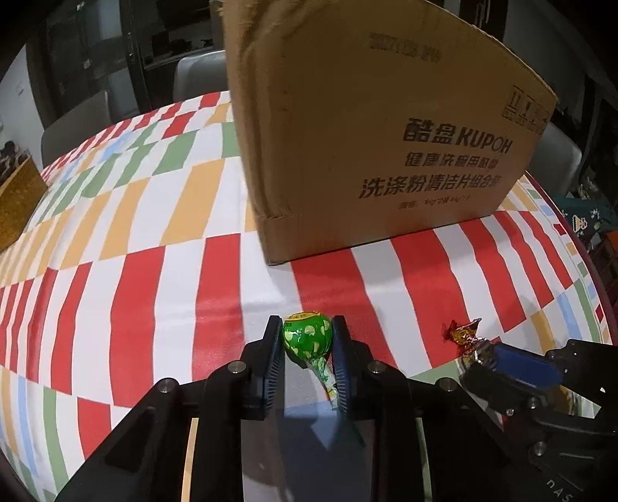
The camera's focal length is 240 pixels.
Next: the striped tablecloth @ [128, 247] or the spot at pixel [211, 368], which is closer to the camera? the spot at pixel [211, 368]
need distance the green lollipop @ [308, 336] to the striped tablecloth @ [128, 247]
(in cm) approximately 16.4 cm
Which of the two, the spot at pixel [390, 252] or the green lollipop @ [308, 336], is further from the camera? the spot at pixel [390, 252]
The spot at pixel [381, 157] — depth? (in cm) approximately 9.7 cm
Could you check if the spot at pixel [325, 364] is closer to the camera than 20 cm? yes
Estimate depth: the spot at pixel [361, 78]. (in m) approximately 0.062 m
